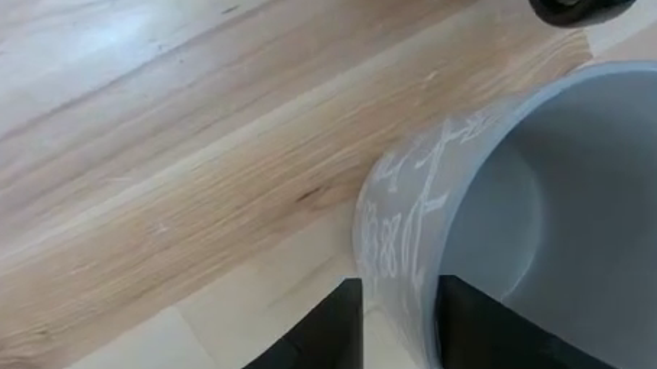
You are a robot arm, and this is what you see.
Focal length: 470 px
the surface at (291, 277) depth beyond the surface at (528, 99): 84mm
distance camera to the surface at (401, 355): 196mm
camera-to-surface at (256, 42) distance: 174mm
